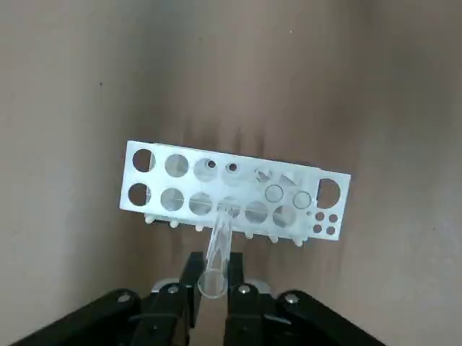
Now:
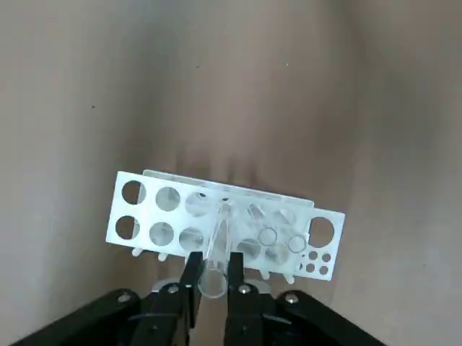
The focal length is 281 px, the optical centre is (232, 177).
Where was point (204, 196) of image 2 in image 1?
[212, 163]
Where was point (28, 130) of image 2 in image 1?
[39, 107]
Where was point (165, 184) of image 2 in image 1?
[174, 151]
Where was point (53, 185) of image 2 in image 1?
[67, 161]
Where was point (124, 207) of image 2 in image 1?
[136, 175]
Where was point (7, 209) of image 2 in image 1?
[25, 185]
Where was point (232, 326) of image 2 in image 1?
on the gripper
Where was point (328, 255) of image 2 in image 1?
[335, 215]
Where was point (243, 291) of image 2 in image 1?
on the gripper
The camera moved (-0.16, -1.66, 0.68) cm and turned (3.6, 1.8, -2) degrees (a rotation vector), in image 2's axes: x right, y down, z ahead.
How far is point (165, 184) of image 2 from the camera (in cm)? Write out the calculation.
Match in image 1: (174, 151)
Lens distortion: small
Corrected for the turn = (174, 151) rotated by (-3.6, -1.8, 2) degrees = (166, 166)
Disparity in y = 166 - 184 = -18 px
Pixels from centre = 166 - 177 = -11 px
Depth = (focal length * move down - pixels from centre * move ahead) / disparity = (281 * (-1.66) - (-11) * 0.68) / (-18) = (-466.46 - (-7.48)) / (-18) = -458.98 / (-18) = 25.5 cm
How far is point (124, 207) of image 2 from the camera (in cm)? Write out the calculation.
Match in image 1: (136, 175)
Lens distortion: small
Corrected for the turn = (136, 175) rotated by (-3.6, -1.8, 2) degrees = (126, 189)
Disparity in y = 189 - 207 = -18 px
Pixels from centre = 189 - 177 = 12 px
Depth = (focal length * move down - pixels from centre * move ahead) / disparity = (281 * (-1.66) - 12 * 0.68) / (-18) = (-466.46 - 8.16) / (-18) = -474.62 / (-18) = 26.4 cm
